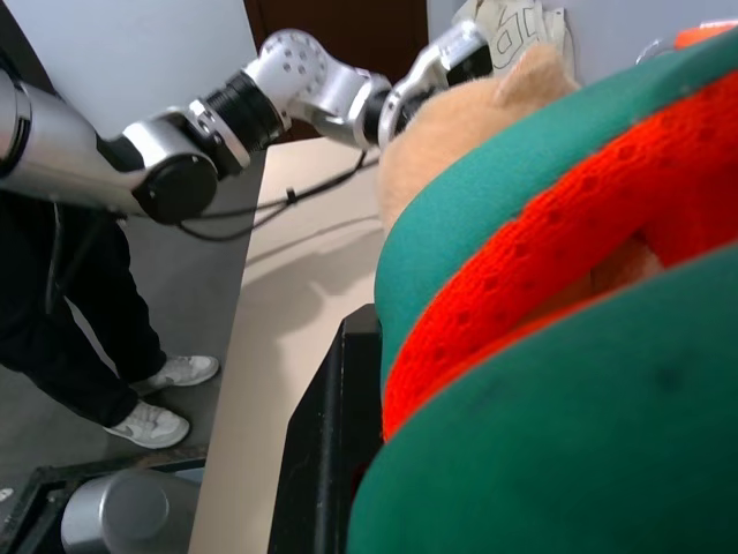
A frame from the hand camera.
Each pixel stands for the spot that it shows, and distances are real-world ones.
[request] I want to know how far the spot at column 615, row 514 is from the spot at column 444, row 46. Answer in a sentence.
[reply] I get 0.359 meters.
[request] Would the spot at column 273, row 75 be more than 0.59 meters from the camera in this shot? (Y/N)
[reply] N.
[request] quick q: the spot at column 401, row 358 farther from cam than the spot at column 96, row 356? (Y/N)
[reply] N.
